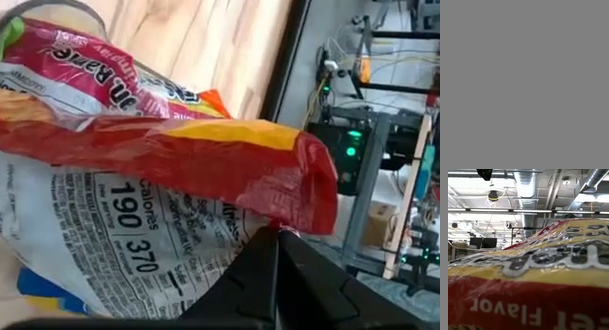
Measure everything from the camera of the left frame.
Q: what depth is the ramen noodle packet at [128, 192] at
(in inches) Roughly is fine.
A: Maybe 4 inches.
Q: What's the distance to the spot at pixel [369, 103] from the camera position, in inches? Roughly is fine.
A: Looks like 133 inches.
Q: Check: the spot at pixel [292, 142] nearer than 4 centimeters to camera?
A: no
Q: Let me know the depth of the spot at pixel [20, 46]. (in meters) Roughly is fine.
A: Maybe 0.14 meters.
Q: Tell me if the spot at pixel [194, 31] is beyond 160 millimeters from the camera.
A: yes
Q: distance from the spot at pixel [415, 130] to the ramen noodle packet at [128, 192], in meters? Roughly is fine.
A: Around 3.13 meters.
